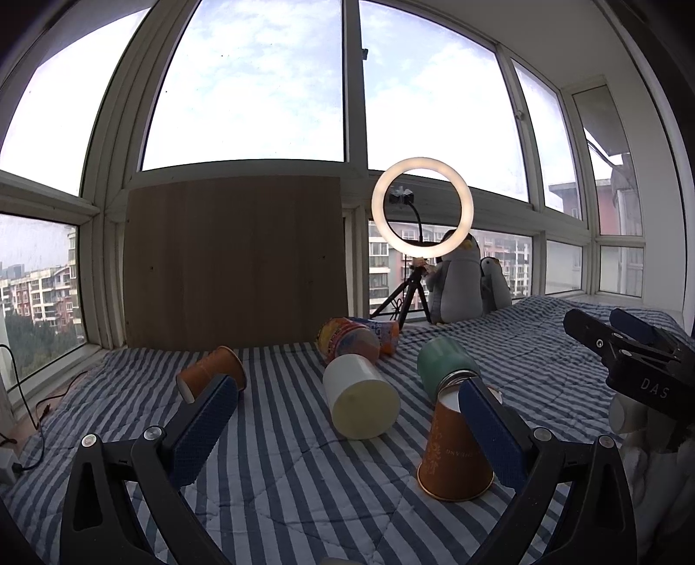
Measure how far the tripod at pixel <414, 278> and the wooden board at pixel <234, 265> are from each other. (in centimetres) About 43.2 cm.
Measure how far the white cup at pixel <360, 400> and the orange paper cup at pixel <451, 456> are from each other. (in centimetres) About 11.0 cm.
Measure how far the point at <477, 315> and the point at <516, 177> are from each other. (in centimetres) About 71.0 cm.
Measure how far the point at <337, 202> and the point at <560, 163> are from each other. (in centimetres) About 138.4 cm.
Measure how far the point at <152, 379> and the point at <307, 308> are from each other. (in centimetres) About 35.8 cm.
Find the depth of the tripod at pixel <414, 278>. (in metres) About 0.667 m.
